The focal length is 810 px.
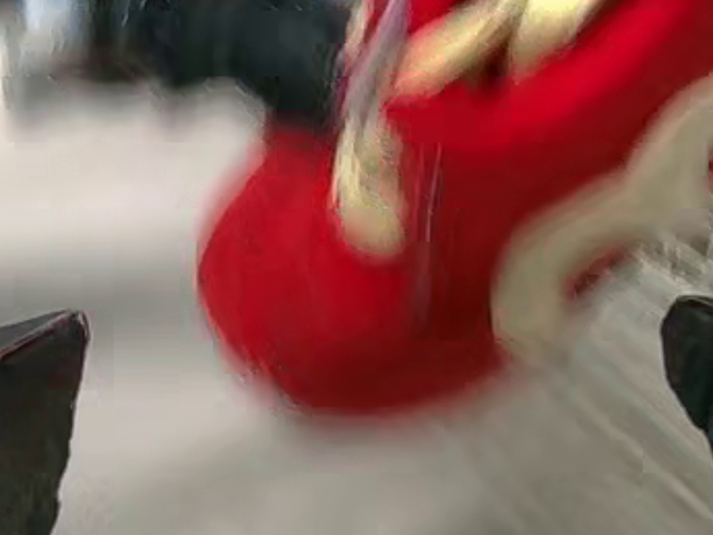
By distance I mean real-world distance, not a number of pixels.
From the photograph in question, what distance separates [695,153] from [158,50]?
0.12 m

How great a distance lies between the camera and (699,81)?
92 mm

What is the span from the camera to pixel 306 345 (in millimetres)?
146

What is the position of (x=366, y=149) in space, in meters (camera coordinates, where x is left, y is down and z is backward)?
(-0.001, -0.016, -0.109)

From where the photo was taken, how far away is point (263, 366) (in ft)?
0.52

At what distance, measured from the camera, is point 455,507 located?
275 mm

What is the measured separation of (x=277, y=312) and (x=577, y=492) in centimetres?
16.5

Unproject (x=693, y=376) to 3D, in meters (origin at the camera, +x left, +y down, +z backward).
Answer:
(-0.039, 0.013, -0.096)

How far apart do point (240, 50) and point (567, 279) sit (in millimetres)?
90

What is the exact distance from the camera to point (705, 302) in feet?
0.31

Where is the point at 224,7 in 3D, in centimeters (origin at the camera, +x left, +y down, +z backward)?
(3.0, -5.8, -17.7)

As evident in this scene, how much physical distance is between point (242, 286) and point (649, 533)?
0.552 feet

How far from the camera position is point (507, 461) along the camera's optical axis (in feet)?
0.95

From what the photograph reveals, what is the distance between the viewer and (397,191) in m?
0.11

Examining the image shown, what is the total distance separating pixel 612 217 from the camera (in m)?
0.10

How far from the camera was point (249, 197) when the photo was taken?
16.0 centimetres
